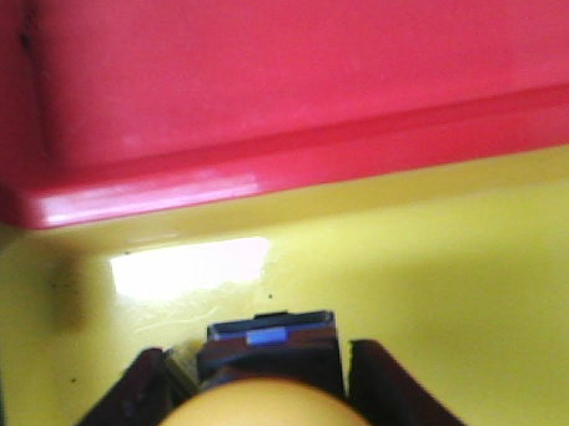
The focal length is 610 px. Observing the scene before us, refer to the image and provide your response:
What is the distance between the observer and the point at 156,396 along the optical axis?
94mm

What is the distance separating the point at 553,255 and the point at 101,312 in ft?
0.580

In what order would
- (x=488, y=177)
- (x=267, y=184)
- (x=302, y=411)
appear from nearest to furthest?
(x=302, y=411) < (x=267, y=184) < (x=488, y=177)

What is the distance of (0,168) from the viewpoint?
0.217m

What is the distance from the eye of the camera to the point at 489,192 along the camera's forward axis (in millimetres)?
239

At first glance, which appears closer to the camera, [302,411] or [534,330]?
[302,411]

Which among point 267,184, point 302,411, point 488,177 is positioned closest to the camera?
point 302,411

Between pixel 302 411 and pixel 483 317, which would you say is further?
pixel 483 317

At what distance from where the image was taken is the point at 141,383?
0.095 meters

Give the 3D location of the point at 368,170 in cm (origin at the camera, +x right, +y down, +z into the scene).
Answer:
(2.9, -1.5, 21.1)

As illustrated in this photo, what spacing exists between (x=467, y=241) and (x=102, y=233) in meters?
0.138

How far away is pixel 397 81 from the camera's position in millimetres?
239

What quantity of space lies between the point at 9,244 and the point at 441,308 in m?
0.163

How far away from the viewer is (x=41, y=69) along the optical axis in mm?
246

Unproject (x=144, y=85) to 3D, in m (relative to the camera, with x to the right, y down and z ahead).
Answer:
(-0.056, -0.051, 0.245)

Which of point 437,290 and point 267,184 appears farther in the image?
point 437,290

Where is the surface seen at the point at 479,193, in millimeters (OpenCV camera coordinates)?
(74, -7, 239)

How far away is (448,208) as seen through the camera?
0.240 metres

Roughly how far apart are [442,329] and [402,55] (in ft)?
0.349

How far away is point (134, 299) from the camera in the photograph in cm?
24.5

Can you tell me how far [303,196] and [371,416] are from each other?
13.1cm

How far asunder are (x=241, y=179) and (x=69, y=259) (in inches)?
3.34

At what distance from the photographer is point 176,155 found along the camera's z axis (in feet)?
0.778
